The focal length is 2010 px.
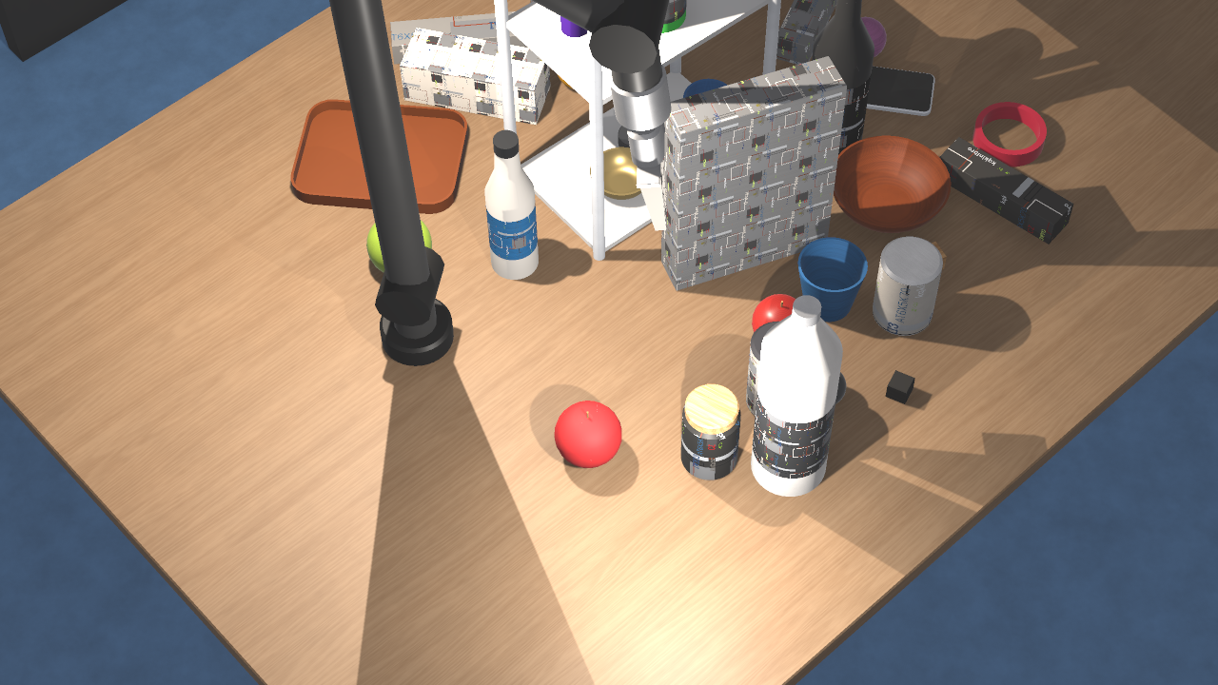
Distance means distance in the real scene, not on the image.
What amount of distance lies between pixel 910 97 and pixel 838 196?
216 mm

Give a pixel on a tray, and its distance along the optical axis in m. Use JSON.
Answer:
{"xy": [340, 162], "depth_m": 2.635}

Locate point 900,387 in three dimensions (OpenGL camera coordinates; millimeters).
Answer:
(347, -54, -2393)

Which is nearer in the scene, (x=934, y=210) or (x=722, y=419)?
(x=722, y=419)

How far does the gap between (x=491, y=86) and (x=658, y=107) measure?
2.092 feet

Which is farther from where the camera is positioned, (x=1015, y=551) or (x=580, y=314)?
(x=1015, y=551)

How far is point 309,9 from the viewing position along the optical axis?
375.8 centimetres

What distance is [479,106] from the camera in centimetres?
267.2

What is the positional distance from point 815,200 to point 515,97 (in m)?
0.439

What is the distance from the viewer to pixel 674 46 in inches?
93.22

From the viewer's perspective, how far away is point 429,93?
267.7 cm

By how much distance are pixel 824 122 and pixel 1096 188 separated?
0.458 m

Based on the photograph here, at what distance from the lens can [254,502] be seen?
7.669 ft

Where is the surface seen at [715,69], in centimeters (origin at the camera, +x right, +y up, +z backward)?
(14.4, 37.0, -272.9)

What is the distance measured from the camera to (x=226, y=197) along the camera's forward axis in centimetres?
260.6

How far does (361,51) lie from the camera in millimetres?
2029

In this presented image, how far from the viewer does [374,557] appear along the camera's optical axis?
2.293 metres

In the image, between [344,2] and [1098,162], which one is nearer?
[344,2]

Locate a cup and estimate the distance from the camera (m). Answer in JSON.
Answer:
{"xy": [832, 275], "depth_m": 2.499}
